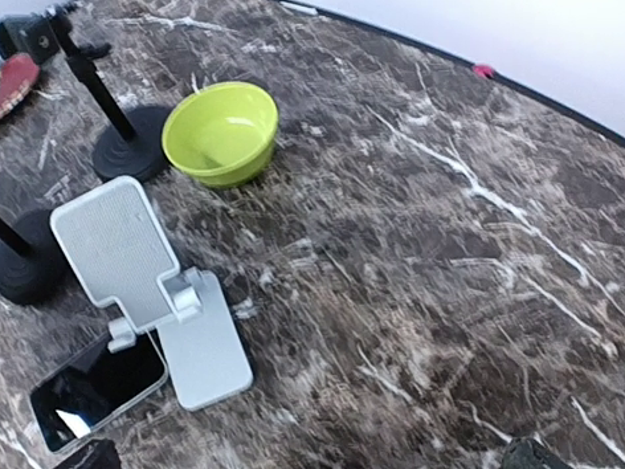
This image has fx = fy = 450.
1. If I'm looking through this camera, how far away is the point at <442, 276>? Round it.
37 cm.
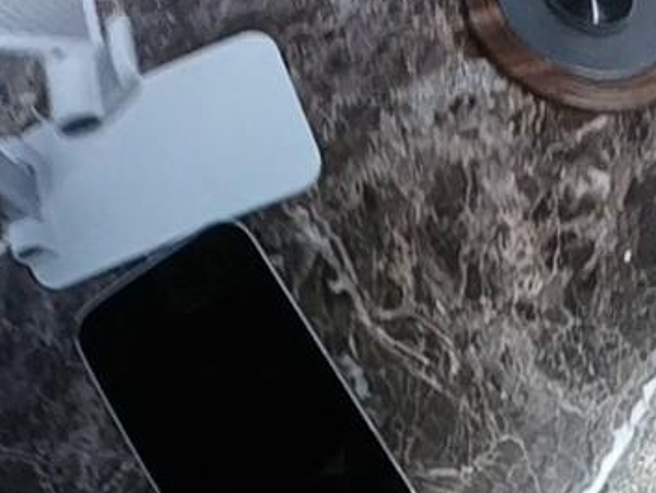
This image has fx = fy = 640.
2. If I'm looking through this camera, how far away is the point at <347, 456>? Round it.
19 cm.
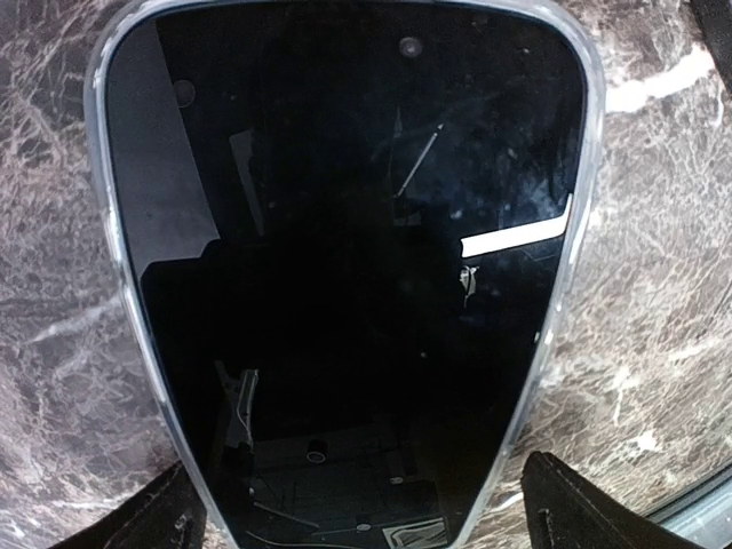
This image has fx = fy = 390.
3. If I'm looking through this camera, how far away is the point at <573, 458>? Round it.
11 cm.
